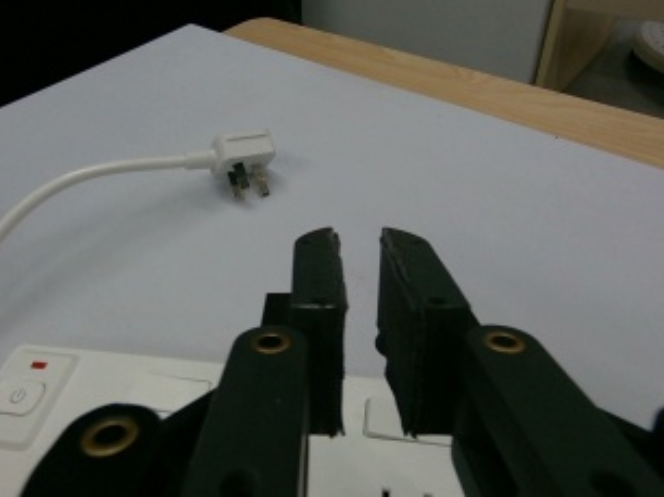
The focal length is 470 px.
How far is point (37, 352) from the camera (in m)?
0.192
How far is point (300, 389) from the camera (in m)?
0.064
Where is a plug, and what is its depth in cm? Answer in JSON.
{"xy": [244, 150], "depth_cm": 27.6}
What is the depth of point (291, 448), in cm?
5.4
